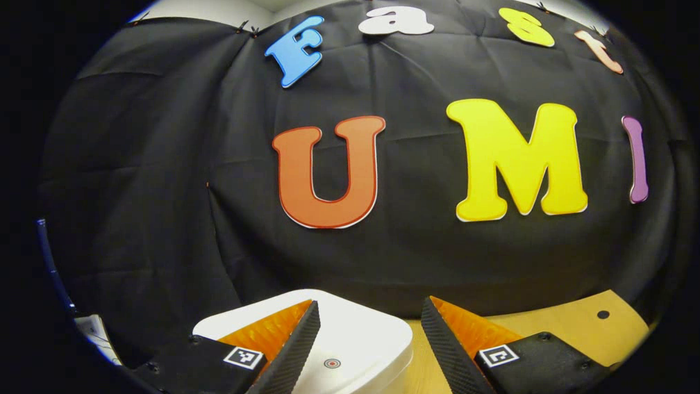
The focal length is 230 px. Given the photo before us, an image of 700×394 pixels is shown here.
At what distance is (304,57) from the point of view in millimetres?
597

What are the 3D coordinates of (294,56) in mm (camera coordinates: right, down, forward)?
(-206, -550, 608)

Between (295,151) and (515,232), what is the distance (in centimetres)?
59.4

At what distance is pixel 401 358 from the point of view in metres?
0.16

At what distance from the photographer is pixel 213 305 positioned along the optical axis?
570mm

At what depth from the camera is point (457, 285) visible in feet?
1.51

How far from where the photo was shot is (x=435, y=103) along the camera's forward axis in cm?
47.8

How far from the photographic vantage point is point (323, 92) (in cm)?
56.6

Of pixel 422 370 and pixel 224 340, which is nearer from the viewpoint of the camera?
pixel 224 340

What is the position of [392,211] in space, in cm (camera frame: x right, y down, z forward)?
(9.7, 3.8, 50.6)

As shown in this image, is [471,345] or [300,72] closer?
[471,345]

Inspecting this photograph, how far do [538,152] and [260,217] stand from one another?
0.75m

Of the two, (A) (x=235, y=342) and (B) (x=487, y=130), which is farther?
(B) (x=487, y=130)

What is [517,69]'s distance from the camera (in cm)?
40.2

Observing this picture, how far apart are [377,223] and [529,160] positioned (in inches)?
16.21

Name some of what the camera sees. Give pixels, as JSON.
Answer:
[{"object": "white desktop bin", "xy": [348, 372]}]

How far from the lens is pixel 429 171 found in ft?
1.58

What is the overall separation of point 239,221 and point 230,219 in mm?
38
